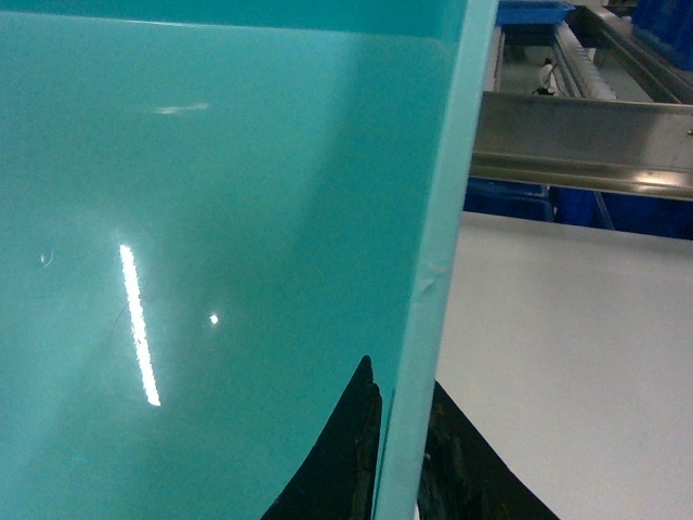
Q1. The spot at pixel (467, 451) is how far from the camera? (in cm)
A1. 7.1 centimetres.

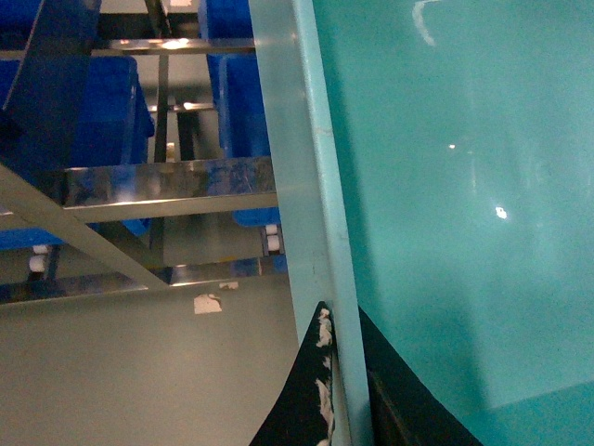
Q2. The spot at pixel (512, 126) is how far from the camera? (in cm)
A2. 19.9 centimetres.

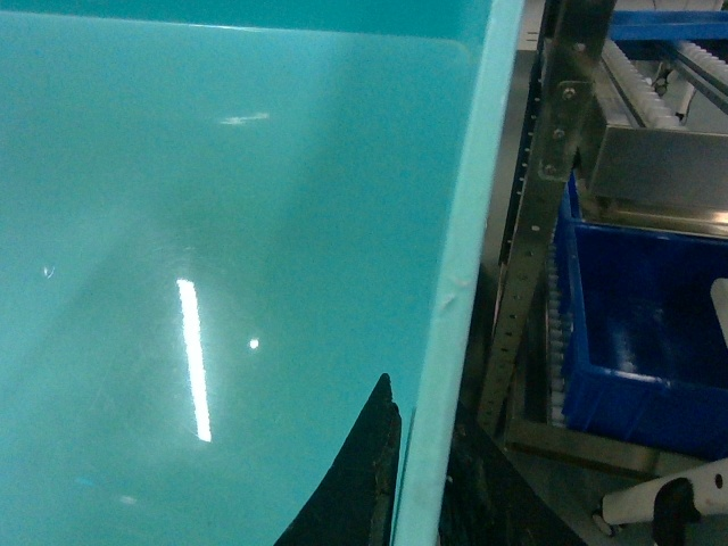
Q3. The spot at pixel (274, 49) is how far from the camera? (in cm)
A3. 17.1 centimetres.

